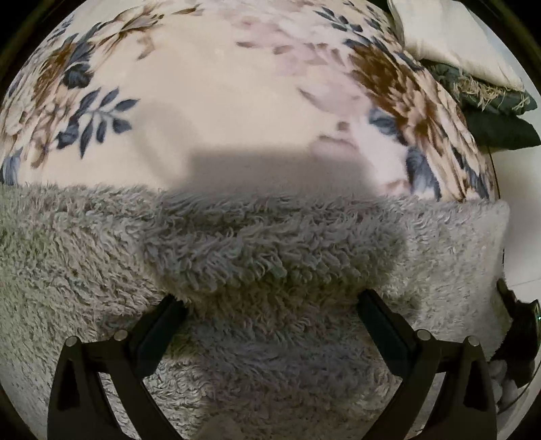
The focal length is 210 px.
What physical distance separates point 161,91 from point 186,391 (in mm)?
181

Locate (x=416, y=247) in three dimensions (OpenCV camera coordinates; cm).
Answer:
(10.0, 1.4, 12.0)

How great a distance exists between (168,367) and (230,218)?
0.091 metres

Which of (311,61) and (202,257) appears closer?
(202,257)

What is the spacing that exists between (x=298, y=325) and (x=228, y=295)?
41mm

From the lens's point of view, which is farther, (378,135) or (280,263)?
(378,135)

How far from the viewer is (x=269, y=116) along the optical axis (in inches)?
4.23

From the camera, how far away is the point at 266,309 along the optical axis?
0.322 ft

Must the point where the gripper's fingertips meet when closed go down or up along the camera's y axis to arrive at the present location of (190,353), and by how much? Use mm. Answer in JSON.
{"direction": "down", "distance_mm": 32}

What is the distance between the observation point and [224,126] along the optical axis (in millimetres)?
101

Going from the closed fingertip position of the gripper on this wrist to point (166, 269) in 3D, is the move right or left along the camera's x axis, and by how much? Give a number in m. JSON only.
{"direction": "left", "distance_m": 0.052}

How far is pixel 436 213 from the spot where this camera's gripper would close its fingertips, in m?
0.142

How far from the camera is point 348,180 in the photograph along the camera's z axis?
116mm

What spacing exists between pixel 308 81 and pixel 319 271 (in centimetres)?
12.5

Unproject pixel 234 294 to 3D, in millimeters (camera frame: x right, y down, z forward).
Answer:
(-20, 32, 96)

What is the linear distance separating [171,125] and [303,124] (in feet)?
0.254

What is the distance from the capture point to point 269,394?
0.092m

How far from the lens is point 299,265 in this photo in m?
0.100

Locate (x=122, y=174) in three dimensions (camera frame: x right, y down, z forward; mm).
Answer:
(-82, -29, 86)

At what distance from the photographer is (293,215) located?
0.104 meters

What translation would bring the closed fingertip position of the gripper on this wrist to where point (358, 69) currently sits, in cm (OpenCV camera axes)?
(7.5, -17.6, 0.1)

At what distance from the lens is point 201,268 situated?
91mm

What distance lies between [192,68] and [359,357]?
21.8cm

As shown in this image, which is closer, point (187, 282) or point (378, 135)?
point (187, 282)

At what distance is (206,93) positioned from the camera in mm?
99
